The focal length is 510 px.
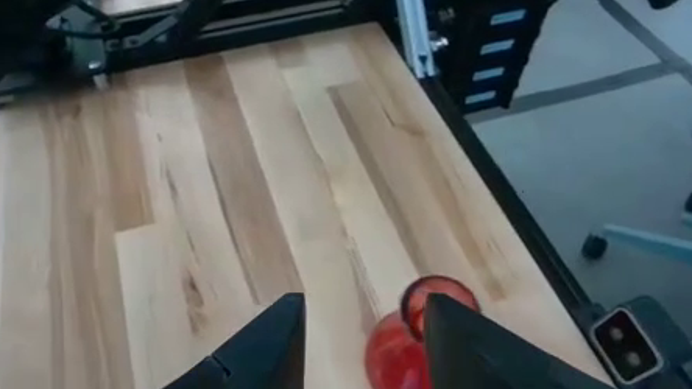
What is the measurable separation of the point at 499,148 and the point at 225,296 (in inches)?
57.13

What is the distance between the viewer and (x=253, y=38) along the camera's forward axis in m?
0.563

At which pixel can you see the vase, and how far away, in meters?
(412,352), 0.297 meters

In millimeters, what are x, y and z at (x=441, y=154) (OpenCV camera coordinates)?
(89, -36, 482)

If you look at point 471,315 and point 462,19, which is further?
point 462,19

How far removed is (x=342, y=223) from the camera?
0.427m

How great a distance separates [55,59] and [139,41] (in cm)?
8.4

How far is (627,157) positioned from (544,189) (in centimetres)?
33.4

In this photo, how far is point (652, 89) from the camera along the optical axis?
1.912 meters

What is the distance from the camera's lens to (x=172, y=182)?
0.444 m

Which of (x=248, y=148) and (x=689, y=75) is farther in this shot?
(x=689, y=75)

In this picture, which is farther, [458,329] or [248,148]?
[248,148]

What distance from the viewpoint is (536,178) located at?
63.48 inches

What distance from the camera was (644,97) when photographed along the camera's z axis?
74.17 inches

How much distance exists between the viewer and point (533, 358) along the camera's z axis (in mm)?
74

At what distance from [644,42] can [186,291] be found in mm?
2272

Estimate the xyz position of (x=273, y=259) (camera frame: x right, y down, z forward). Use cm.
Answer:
(-5.9, 5.2, 40.2)

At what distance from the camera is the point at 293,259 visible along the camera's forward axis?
1.321 ft
